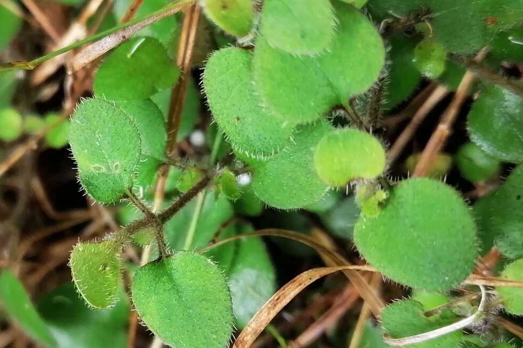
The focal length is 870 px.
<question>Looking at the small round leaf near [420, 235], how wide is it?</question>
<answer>11 mm</answer>
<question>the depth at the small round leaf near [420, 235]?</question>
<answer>77 mm</answer>
